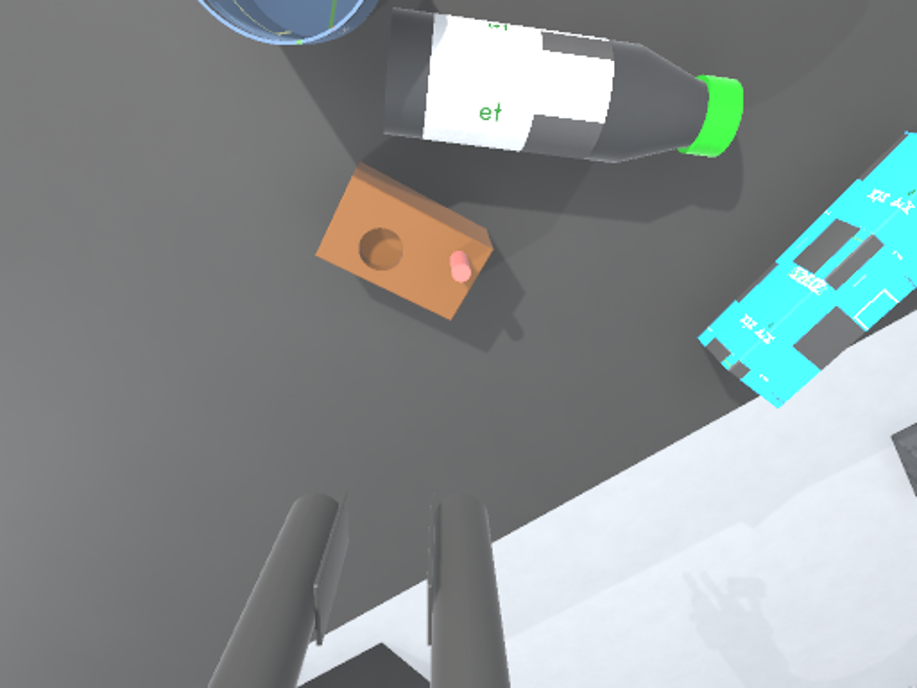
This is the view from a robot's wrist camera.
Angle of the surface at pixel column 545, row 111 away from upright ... 77°
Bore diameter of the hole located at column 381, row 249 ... 19 millimeters
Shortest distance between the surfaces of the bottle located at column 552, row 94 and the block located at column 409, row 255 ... 19 millimeters
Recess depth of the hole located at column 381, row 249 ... 7 millimeters
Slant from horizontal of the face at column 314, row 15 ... 0°
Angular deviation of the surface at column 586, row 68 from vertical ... 59°
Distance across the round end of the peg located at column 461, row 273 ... 8 millimeters
